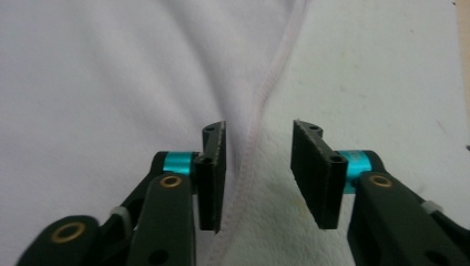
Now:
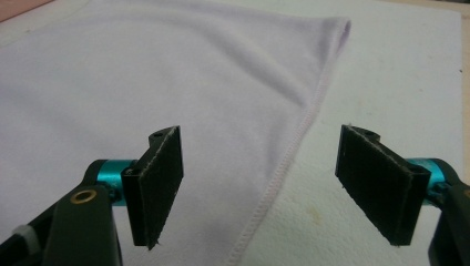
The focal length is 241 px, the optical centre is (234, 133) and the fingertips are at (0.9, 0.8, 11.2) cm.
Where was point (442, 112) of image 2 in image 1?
[438, 56]
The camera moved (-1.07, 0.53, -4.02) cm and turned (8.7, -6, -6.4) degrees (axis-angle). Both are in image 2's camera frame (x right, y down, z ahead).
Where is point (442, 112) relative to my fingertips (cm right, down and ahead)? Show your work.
Same point in image 1: (438, 56)
Lens distortion: small
With the camera's turn undone = (438, 56) rotated by (-8.7, 6, 6.4) degrees = (484, 115)
Shift in x = 484 - 442 = 42 px
Pixels from centre = 484 - 234 = 250 px
Depth = (focal length * move right - pixels from centre * move ahead) / shift = (241 * (-1.07) - 250 * (-4.02)) / 42 = (-257.87 - (-1005)) / 42 = 747.13 / 42 = 17.8 cm
Right of the camera ≈ 15.6 cm
Down from the camera ≈ -1.6 cm
Offset = (right, down, depth) - fingertips = (15.6, -1.6, 17.8) - (0.9, 0.8, 11.2) = (14.7, -2.4, 6.6) cm
Would closing now pinch that exact spot? no
